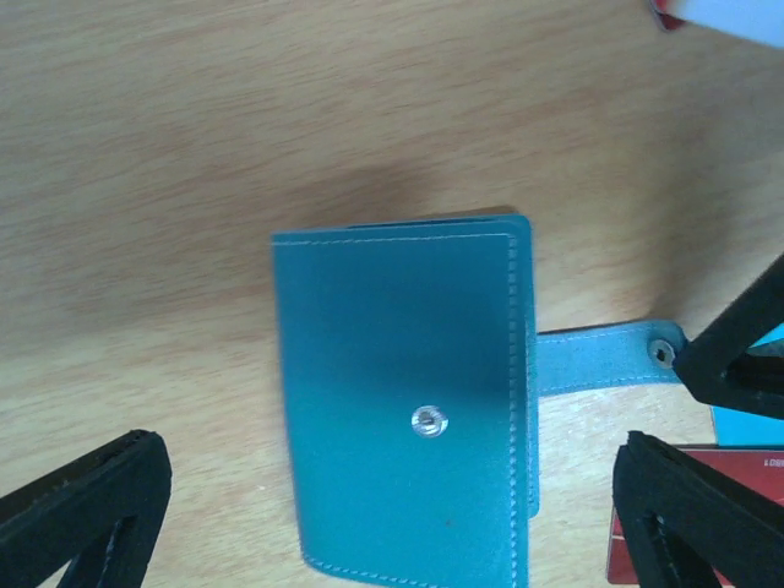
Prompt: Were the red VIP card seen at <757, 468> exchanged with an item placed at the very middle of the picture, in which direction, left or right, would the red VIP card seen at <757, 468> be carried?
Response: left

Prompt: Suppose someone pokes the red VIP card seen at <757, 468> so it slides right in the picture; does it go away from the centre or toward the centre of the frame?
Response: away from the centre

